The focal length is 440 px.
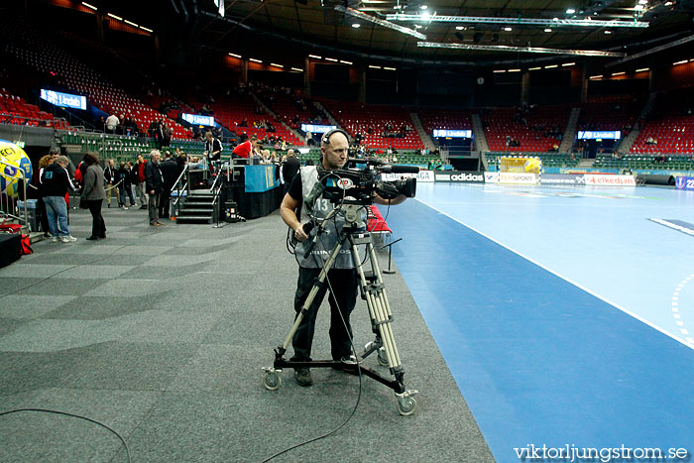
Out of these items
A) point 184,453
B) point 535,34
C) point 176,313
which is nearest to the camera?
point 184,453

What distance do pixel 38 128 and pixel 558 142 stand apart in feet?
131

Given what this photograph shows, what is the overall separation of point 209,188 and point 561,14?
22.6 metres

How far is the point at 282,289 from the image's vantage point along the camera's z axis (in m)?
5.71

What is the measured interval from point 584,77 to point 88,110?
1663 inches

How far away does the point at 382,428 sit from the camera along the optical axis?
269 centimetres

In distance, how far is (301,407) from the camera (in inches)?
115

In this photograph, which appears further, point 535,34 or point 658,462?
point 535,34

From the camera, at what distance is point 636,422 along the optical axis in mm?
2799

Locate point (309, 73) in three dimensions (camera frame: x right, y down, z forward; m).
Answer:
(-3.57, -15.15, 41.88)

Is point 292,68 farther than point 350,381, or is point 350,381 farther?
point 292,68

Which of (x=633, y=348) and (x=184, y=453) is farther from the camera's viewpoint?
(x=633, y=348)

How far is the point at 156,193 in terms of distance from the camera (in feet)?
36.8

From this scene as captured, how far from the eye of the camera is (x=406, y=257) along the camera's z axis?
299 inches

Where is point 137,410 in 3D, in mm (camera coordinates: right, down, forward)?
(-1376, 1177, 2859)

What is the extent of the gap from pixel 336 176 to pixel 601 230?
958cm

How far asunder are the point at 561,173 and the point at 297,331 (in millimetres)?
32034

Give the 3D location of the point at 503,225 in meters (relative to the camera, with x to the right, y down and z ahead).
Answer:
(3.96, -0.15, 11.06)

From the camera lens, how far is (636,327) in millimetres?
4391

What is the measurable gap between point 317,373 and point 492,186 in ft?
81.7

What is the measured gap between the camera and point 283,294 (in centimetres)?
546

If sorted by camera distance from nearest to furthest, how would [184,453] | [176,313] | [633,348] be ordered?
[184,453]
[633,348]
[176,313]

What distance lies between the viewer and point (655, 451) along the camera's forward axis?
8.27ft
